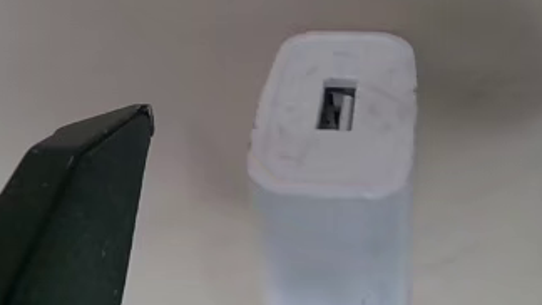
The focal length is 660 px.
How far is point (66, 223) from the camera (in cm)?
7.0
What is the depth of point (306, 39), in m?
0.11
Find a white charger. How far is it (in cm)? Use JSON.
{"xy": [333, 201], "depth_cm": 8.8}
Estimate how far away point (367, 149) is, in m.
0.09
